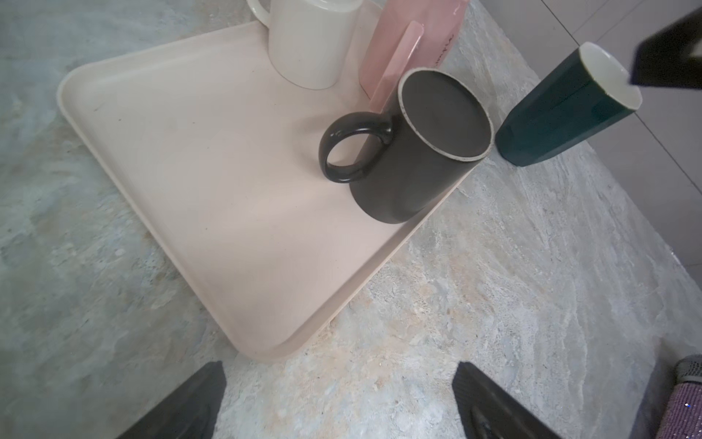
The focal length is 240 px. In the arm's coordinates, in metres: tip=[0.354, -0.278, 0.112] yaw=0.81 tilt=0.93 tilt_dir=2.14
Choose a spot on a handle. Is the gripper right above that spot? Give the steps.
Handle: at (364, 122)
Where the gripper would land: (301, 359)
Gap right in the image ≈ 0.023 m
Gap up in the image ≈ 0.142 m
Image right, in the arm's axes = (cos(yaw), sin(yaw)) = (cos(0.81), sin(0.81)) = (0.689, 0.724)
Image up, in the arm's axes = (-sin(yaw), cos(yaw)) = (-0.724, 0.689)
Move = gap right * image right + gap up * image up = 0.023 * (0.689, 0.724) + 0.142 * (-0.724, 0.689) = (-0.087, 0.114) m
New position = tip + move = (0.354, -0.278) + (-0.087, 0.114) = (0.267, -0.164) m
Distance to move = sqrt((-0.087)^2 + 0.114^2) = 0.143 m
Lined up (within 0.02 m)? 0.143 >= 0.02, so no
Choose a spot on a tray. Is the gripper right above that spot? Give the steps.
Tray: at (198, 130)
Where the gripper would land: (301, 359)
Gap right in the image ≈ -0.102 m
Gap up in the image ≈ 0.171 m
Image right, in the arm's axes = (cos(yaw), sin(yaw)) = (cos(0.81), sin(0.81)) = (0.689, 0.724)
Image up, in the arm's axes = (-sin(yaw), cos(yaw)) = (-0.724, 0.689)
Move = gap right * image right + gap up * image up = -0.102 * (0.689, 0.724) + 0.171 * (-0.724, 0.689) = (-0.194, 0.044) m
New position = tip + move = (0.354, -0.278) + (-0.194, 0.044) = (0.160, -0.234) m
Distance to move = sqrt((-0.194)^2 + 0.044^2) = 0.199 m
Lined up (within 0.02 m)? 0.199 >= 0.02, so no
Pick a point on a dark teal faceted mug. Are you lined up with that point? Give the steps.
Dark teal faceted mug: at (586, 96)
Where the gripper would land: (301, 359)
Gap right in the image ≈ 0.254 m
Gap up in the image ≈ 0.220 m
Image right, in the arm's axes = (cos(yaw), sin(yaw)) = (cos(0.81), sin(0.81)) = (0.689, 0.724)
Image up, in the arm's axes = (-sin(yaw), cos(yaw)) = (-0.724, 0.689)
Move = gap right * image right + gap up * image up = 0.254 * (0.689, 0.724) + 0.220 * (-0.724, 0.689) = (0.016, 0.335) m
New position = tip + move = (0.354, -0.278) + (0.016, 0.335) = (0.370, 0.057) m
Distance to move = sqrt(0.016^2 + 0.335^2) = 0.335 m
Lined up (within 0.02 m)? 0.335 >= 0.02, so no
